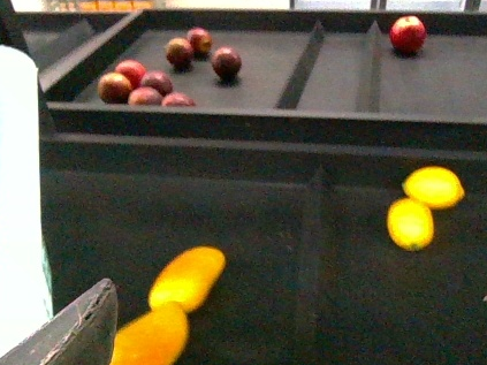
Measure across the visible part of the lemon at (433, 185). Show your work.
Physical span ≈ 8.8 cm
Edge pixels: (411, 174), (461, 199)
Apparent span = sqrt((461 - 411)^2 + (199 - 174)^2) = 56 px
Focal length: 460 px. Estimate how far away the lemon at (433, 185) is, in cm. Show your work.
Depth = focal length * physical span / apparent span = 460 * 8.8 / 56 = 72.3 cm
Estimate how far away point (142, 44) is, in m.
1.453
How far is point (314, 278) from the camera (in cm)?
63.9
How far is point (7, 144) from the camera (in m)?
0.229
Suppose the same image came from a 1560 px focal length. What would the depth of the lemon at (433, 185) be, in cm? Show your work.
Depth = focal length * physical span / apparent span = 1560 * 8.8 / 56 = 245.1 cm
